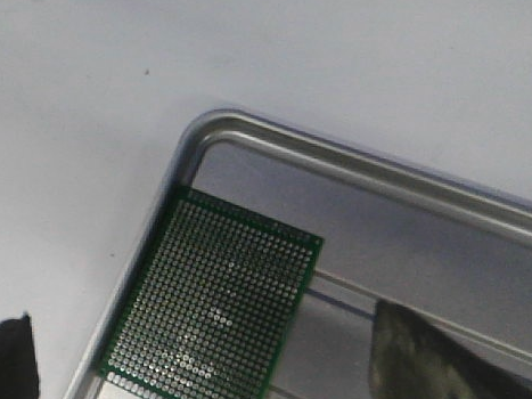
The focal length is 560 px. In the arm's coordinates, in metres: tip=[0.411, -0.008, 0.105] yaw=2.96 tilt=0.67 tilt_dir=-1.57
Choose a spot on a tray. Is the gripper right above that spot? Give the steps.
Tray: at (310, 156)
Spot straight below the gripper: (238, 359)
Error right in the image ≈ 0.031 m
Error up in the image ≈ 0.072 m
Image right, in the arm's axes = (cos(yaw), sin(yaw)) = (cos(2.96), sin(2.96)) = (-0.984, 0.181)
Image up, in the arm's axes = (-sin(yaw), cos(yaw)) = (-0.181, -0.984)
Move = error right × image right + error up × image up = 0.031 × (-0.984, 0.181) + 0.072 × (-0.181, -0.984) = (-0.044, -0.065) m
New position = tip + move = (0.411, -0.008) + (-0.044, -0.065) = (0.367, -0.073) m
Distance to move = √((-0.044)² + (-0.065)²) = 0.078 m
Lined up (within 0.02 m)? 0.078 ≥ 0.02, so no
